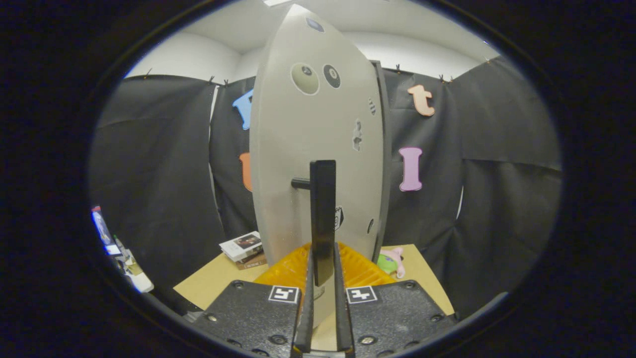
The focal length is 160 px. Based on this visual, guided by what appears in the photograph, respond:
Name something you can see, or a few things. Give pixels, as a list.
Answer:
- shoe cabinet door (302, 149)
- dark vertical bar handle (323, 219)
- desk (208, 285)

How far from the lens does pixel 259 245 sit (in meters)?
0.349
